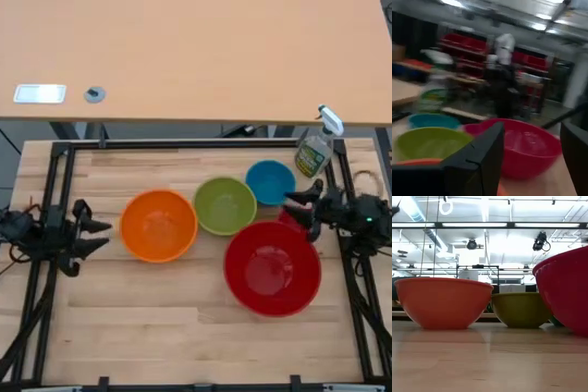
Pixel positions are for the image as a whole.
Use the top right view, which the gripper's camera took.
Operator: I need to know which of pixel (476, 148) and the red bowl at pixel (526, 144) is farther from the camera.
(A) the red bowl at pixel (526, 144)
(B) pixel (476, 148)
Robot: (A)
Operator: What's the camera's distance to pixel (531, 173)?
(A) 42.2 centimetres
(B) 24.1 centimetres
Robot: (A)
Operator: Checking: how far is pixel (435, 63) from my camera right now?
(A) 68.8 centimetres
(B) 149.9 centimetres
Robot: (A)
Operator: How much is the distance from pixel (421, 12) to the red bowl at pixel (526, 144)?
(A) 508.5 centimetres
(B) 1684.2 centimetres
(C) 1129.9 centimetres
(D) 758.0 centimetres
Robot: (A)
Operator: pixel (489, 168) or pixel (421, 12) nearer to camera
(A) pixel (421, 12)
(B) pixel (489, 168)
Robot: (B)
